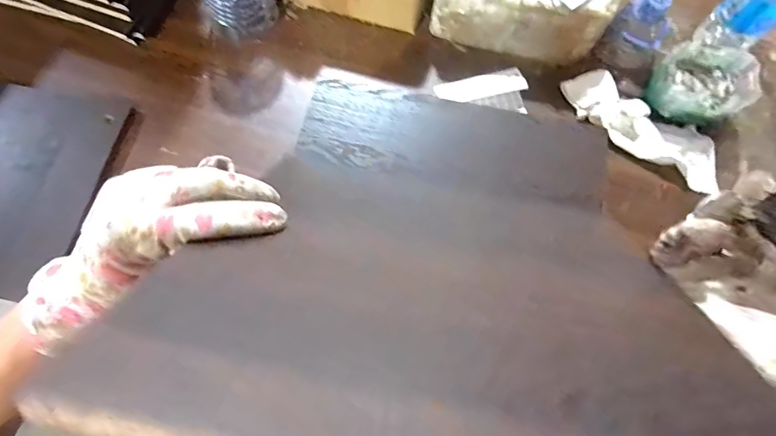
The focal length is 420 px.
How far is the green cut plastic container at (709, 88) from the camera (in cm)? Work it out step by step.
Endpoints: (644, 90), (761, 90)
True size ≈ 15.3 cm
Size in the image = 761 - 644 = 117 px
Depth = focal length · true size / size in the image = 420 · 15.3 / 117 = 54.9 cm
